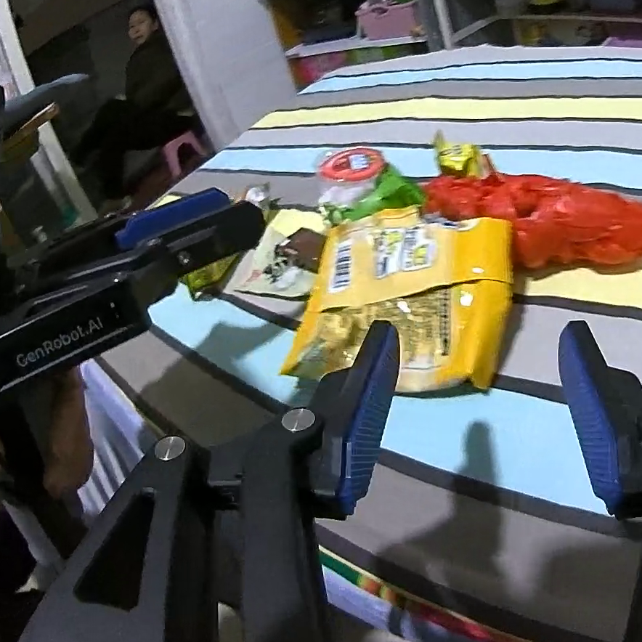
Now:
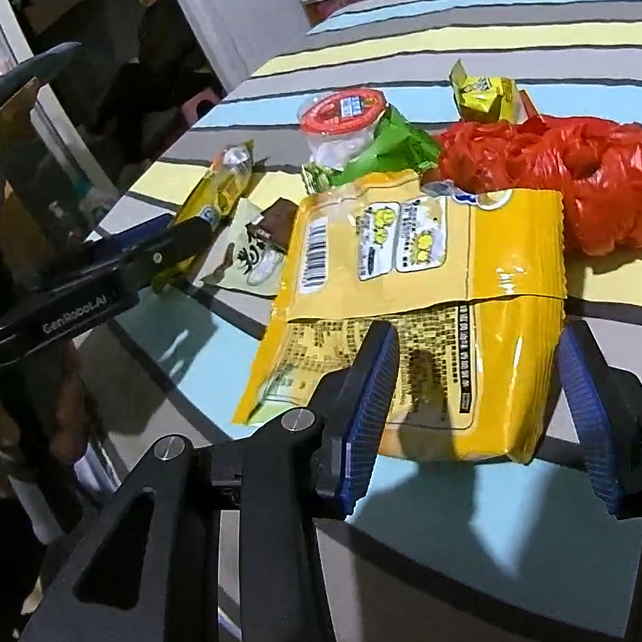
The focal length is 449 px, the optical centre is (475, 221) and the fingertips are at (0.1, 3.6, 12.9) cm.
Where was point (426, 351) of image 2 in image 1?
[420, 321]
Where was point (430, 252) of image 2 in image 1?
[425, 257]
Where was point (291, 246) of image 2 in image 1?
[323, 261]
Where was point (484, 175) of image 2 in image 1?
[460, 213]
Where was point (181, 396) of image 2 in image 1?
[219, 370]
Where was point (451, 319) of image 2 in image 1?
[438, 298]
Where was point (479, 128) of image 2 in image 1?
[455, 181]
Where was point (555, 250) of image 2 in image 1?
[505, 257]
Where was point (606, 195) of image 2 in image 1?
[538, 228]
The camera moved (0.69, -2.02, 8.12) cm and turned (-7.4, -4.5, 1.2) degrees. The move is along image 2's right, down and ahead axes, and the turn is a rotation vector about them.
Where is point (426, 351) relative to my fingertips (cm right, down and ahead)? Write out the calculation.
In image 1: (420, 321)
Lens distortion: small
Corrected for the turn = (420, 321) rotated by (7.4, 4.5, -1.2) degrees = (458, 262)
Parallax in y = 262 - 351 = -89 px
Pixels from centre = 262 - 221 = 41 px
Depth = (focal length * move down - pixels from centre * move ahead) / parallax = (449 * (-2.02) - 41 * 8.12) / (-89) = (-906.98 - 332.92) / (-89) = -1239.9 / (-89) = 13.9 cm
Right of the camera ~ -1.5 cm
Down from the camera ~ 4.2 cm
From the fingertips = (right, down, depth) - fingertips = (-1.5, 4.2, 13.9) - (0.1, 3.6, 12.9) = (-1.6, 0.6, 1.0) cm
Would closing now pinch that exact spot? maybe
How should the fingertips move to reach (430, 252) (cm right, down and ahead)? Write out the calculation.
In image 1: (425, 257)
Lens distortion: small
Corrected for the turn = (425, 257) rotated by (7.4, 4.5, -1.2) degrees = (461, 200)
Parallax in y = 200 - 252 = -52 px
Pixels from centre = 200 - 221 = -21 px
Depth = (focal length * move down - pixels from centre * move ahead) / parallax = (449 * (-2.02) - (-21) * 8.12) / (-52) = (-906.98 - (-170.52)) / (-52) = -736.46 / (-52) = 14.2 cm
Right of the camera = (x - centre x) * depth / focal length = (430 - 475) * 14.2 / 449 = -1.4 cm
Down from the camera = (y - centre y) * depth / focal length = (252 - 221) * 14.2 / 449 = 1.0 cm
From the fingertips = (right, down, depth) - fingertips = (-1.4, 1.0, 14.2) - (0.1, 3.6, 12.9) = (-1.5, -2.6, 1.3) cm
Would closing now pinch that exact spot? no
